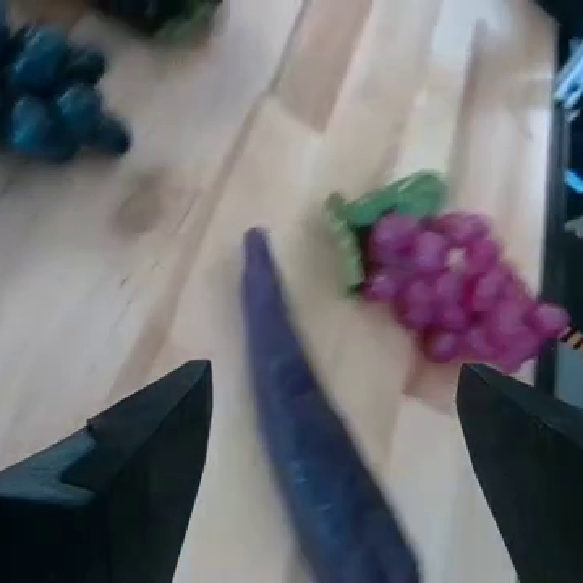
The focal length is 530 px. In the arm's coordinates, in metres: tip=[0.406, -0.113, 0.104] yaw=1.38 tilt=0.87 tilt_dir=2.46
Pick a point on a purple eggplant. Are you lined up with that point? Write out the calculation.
Purple eggplant: at (357, 551)
Spot straight below the gripper: (178, 445)
Offset right in the image ≈ 0.061 m
Offset up in the image ≈ -0.037 m
Image right, in the arm's axes = (cos(yaw), sin(yaw)) = (cos(1.38), sin(1.38)) = (0.190, 0.982)
Image up, in the arm's axes = (-sin(yaw), cos(yaw)) = (-0.982, 0.190)
Move = offset right * image right + offset up * image up = 0.061 * (0.190, 0.982) + (-0.037) * (-0.982, 0.190) = (0.048, 0.053) m
Target = tip + move = (0.406, -0.113) + (0.048, 0.053) = (0.454, -0.060) m
Length of the move = sqrt(0.048^2 + 0.053^2) = 0.072 m
Lined up (within 0.02 m)? 0.072 >= 0.02, so no
